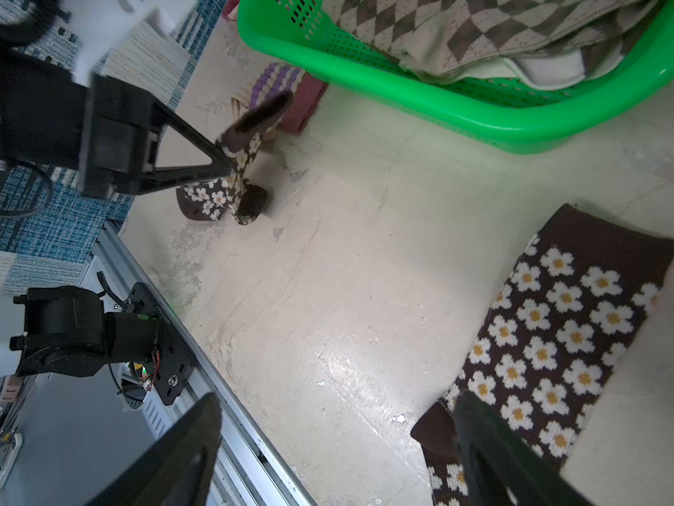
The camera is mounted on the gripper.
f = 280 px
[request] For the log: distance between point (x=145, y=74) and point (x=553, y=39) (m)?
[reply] 0.645 m
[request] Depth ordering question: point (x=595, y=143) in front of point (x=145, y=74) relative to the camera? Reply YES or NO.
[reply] YES
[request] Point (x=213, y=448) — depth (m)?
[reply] 0.092 m
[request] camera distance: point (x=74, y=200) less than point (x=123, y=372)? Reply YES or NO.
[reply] NO
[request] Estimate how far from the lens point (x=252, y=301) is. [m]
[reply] 0.351 m
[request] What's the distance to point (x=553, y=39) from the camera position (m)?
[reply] 0.195 m
